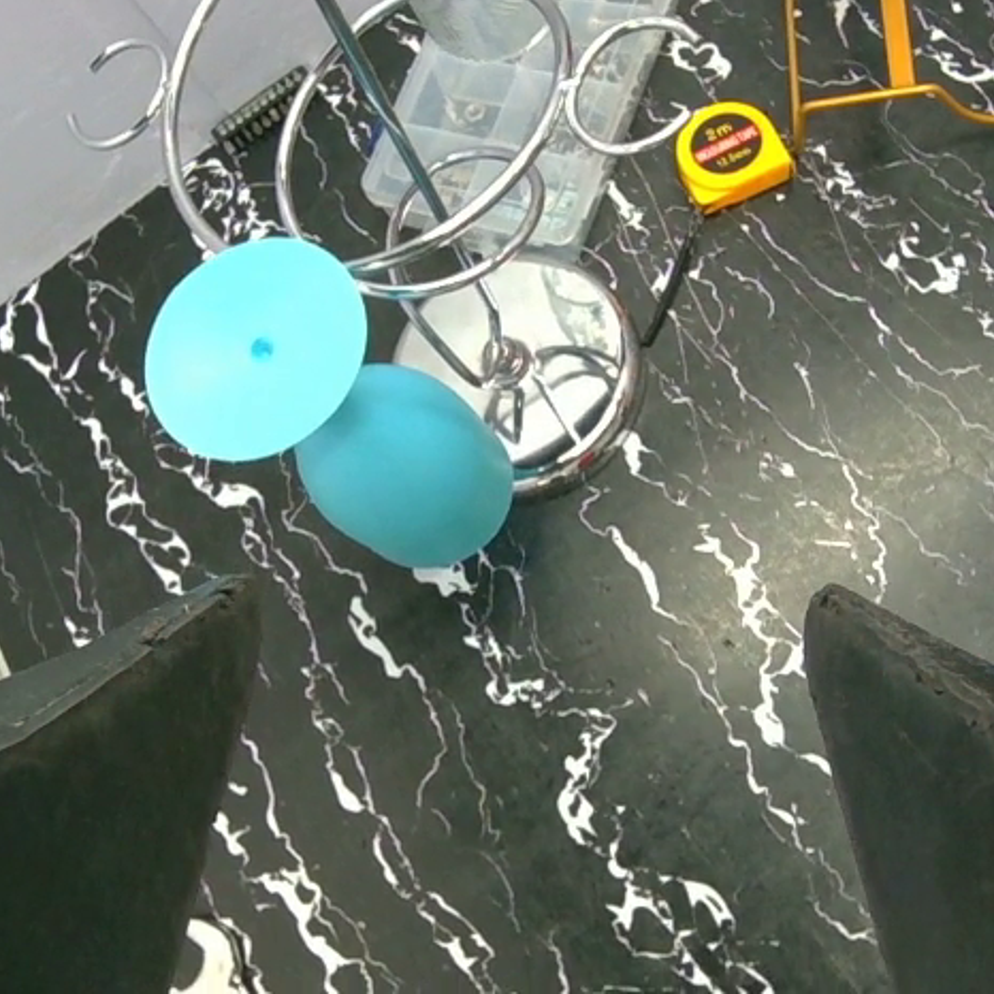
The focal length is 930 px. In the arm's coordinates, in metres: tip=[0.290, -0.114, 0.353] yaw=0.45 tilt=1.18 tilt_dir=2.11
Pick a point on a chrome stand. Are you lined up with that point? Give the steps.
Chrome stand: pixel (517, 338)
Spot straight below the gripper: (673, 714)
Error right in the picture: about -0.077 m
Error up in the picture: about 0.203 m
Picture right, in the arm's axes = (cos(yaw), sin(yaw)) = (cos(0.45), sin(0.45)) = (0.900, 0.435)
Picture up, in the arm's axes = (-sin(yaw), cos(yaw)) = (-0.435, 0.900)
Move = error right * picture right + error up * picture up = -0.077 * (0.900, 0.435) + 0.203 * (-0.435, 0.900) = (-0.158, 0.149) m
New position = tip + move = (0.290, -0.114) + (-0.158, 0.149) = (0.132, 0.035) m
Distance to move = sqrt((-0.158)^2 + 0.149^2) = 0.217 m
Lined up (within 0.02 m)? 0.217 >= 0.02, so no
